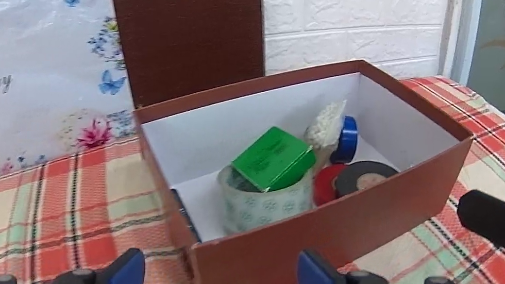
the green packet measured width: 61 mm.
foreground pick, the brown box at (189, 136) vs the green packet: The green packet.
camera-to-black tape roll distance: 351 mm.
